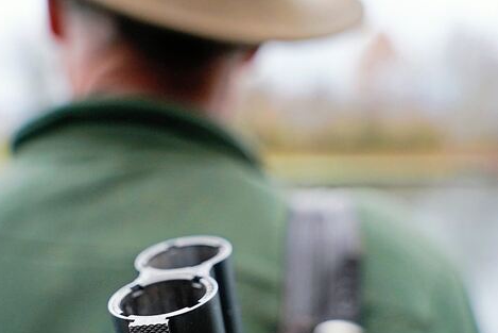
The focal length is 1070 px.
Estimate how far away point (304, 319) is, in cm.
74.1
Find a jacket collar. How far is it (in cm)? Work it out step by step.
Location: (135, 118)
Edges: (24, 125), (252, 152)
Apparent span = sqrt((252 - 24)^2 + (152 - 125)^2) = 230 px
Real span ≈ 17.7 cm
Depth = focal length * real span / apparent span = 1070 * 17.7 / 230 = 82.3 cm
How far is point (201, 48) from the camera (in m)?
0.815
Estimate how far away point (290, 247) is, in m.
0.781
